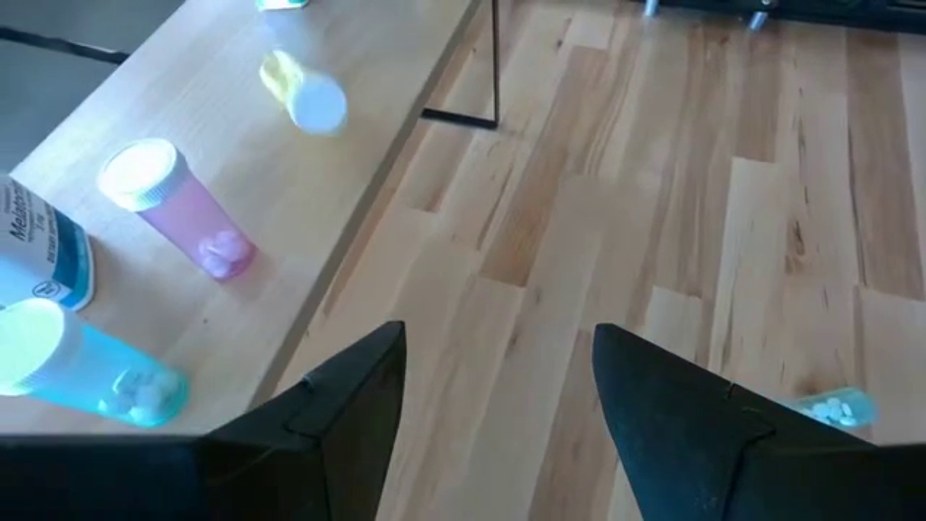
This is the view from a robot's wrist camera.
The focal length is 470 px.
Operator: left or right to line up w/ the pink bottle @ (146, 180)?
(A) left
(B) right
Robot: A
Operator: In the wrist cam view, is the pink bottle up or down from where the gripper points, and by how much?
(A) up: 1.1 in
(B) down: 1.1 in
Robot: A
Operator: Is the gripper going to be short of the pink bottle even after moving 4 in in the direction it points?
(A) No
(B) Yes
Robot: A
